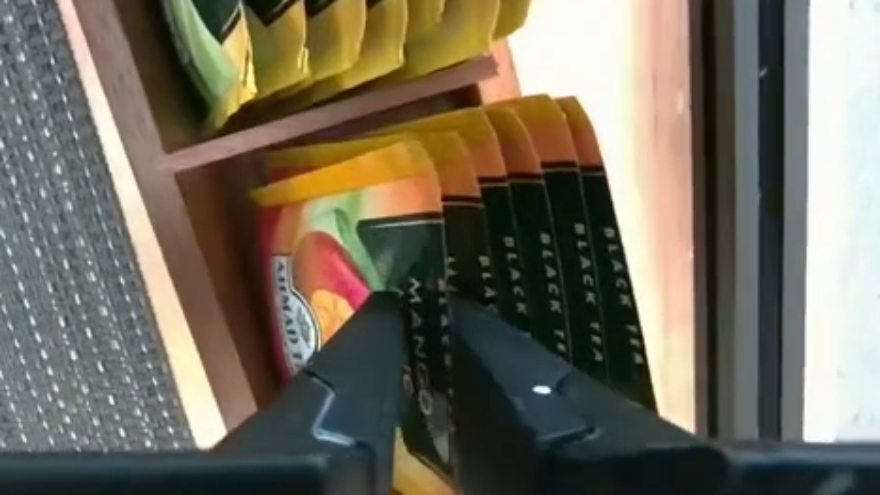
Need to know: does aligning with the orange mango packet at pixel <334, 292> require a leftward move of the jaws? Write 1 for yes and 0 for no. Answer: 1
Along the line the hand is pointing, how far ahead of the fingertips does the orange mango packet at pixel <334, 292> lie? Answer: 6 millimetres
